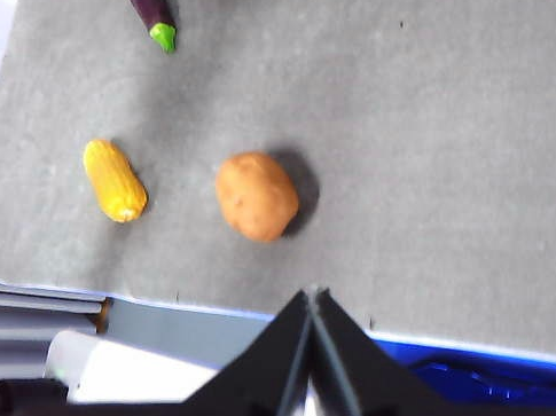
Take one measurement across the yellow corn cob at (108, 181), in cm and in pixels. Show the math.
Real span ≈ 4.4 cm
Edges: (94, 189), (131, 170)
Span in pixels = √((131 − 94)² + (189 − 170)²) = 42 px
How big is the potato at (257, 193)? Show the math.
Real span ≈ 6.6 cm
Edges: (228, 222), (283, 168)
Span in pixels = √((283 − 228)² + (222 − 168)²) = 77 px
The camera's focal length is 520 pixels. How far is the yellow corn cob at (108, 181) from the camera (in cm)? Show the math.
Distance from the camera = focal length × real span / span in pixels = 520 × 4.4 / 42 = 54.5 cm
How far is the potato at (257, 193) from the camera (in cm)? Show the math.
Distance from the camera = focal length × real span / span in pixels = 520 × 6.6 / 77 = 44.6 cm
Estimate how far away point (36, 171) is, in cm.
73.9
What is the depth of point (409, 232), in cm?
39.1
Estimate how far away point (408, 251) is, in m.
0.387
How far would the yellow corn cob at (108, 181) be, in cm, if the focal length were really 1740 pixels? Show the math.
Distance from the camera = focal length × real span / span in pixels = 1740 × 4.4 / 42 = 182.3 cm
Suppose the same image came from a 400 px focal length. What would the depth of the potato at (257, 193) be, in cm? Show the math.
Distance from the camera = focal length × real span / span in pixels = 400 × 6.6 / 77 = 34.3 cm
